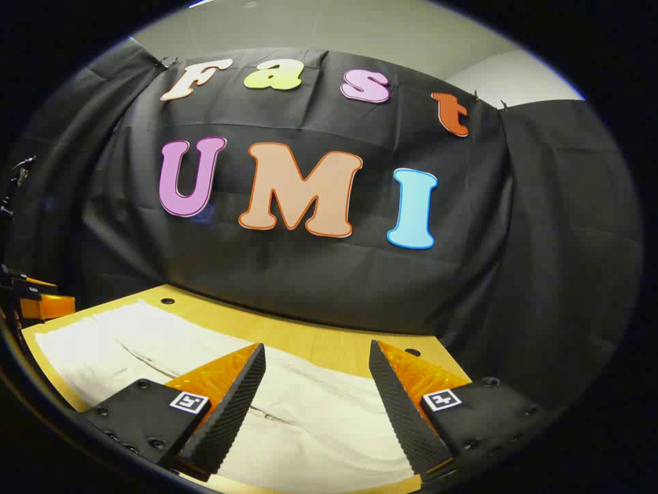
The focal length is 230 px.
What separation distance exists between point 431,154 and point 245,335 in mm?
778

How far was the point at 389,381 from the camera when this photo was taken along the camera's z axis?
0.310 feet

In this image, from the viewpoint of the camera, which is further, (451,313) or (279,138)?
(451,313)

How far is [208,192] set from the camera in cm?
56.1

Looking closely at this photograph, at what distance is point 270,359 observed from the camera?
1.348ft

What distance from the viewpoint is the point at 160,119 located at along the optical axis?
1.405ft

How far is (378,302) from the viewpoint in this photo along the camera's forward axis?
2.162 feet

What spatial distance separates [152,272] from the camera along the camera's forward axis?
601 millimetres

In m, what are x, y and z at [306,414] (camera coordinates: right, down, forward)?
(-0.033, 0.312, 0.260)

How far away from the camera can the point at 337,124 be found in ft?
1.68

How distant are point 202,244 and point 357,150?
0.56m

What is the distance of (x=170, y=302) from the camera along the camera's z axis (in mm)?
541

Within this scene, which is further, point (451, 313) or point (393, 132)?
point (451, 313)

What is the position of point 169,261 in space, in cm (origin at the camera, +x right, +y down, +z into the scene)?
(-54.9, 5.2, 61.0)

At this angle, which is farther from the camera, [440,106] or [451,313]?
[451,313]

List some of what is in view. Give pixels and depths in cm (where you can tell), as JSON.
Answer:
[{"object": "black cloth wall", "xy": [317, 274], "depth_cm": 63.0}, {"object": "trousers", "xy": [118, 343]}, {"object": "table", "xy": [303, 336], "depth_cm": 58.8}]

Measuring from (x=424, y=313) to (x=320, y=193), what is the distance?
0.56 m

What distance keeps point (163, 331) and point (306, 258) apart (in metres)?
0.45
